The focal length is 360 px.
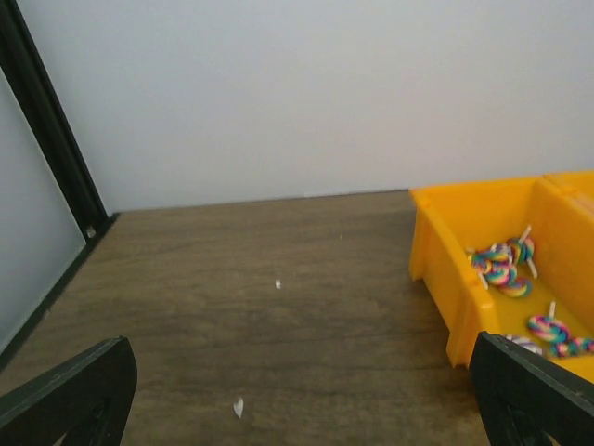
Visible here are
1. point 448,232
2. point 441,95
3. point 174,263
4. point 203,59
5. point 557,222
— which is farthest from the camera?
point 441,95

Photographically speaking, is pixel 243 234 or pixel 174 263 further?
pixel 243 234

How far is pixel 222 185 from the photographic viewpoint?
1.647 feet

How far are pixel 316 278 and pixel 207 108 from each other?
0.252m

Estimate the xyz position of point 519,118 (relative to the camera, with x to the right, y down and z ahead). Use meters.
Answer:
(0.279, -0.137, 0.459)

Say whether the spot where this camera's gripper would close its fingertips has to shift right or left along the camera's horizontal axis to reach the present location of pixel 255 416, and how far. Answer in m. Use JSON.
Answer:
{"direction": "left", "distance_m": 0.030}

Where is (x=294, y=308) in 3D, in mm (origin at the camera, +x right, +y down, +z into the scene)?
(-5, 71, 317)

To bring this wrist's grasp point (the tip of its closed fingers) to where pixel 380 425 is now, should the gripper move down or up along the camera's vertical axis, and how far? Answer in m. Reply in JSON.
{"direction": "down", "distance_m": 0.090}

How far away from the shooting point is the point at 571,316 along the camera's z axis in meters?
0.279

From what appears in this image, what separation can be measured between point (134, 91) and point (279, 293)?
11.89 inches

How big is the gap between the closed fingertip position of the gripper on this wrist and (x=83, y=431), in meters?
0.052

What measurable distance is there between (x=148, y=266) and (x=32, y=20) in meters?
0.294

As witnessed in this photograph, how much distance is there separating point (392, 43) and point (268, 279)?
0.969 feet

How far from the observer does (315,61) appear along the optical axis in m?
0.417

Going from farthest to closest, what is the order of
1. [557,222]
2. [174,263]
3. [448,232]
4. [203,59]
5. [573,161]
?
[573,161] → [203,59] → [174,263] → [557,222] → [448,232]

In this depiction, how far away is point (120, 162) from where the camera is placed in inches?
18.92

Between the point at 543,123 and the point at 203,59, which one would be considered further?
the point at 543,123

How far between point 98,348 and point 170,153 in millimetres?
430

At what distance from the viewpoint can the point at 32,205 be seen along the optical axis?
0.413 m

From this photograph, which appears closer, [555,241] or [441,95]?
[555,241]

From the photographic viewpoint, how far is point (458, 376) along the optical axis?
25.0 centimetres

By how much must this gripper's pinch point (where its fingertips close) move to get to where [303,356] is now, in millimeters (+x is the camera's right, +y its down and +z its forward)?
(2, 64, 180)

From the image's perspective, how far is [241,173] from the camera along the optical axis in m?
0.493

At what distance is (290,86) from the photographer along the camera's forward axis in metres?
0.431

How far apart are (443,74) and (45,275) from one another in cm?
52.5

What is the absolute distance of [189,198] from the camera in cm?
51.2

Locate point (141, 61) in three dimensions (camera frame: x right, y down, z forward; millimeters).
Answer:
(-183, -188, 413)
